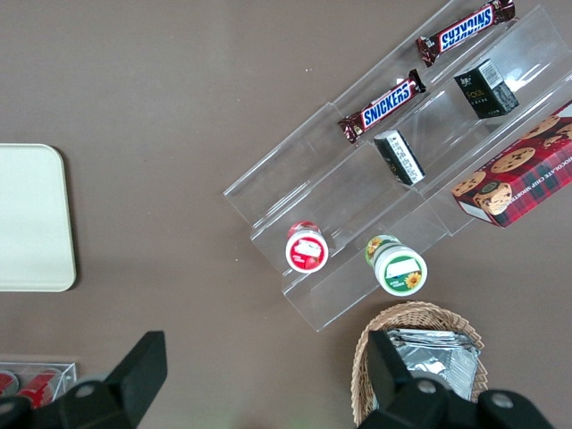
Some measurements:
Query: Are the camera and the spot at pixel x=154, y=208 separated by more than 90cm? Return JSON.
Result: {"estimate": false}
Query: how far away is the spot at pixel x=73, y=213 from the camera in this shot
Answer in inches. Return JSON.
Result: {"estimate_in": 23.7}
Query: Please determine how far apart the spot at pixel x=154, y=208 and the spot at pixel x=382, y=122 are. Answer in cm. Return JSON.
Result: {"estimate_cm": 40.3}
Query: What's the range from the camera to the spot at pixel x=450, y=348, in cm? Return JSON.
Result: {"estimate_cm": 57.4}
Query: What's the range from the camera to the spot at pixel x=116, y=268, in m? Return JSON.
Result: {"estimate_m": 0.623}
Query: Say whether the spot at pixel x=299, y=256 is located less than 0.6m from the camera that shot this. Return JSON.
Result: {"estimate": true}
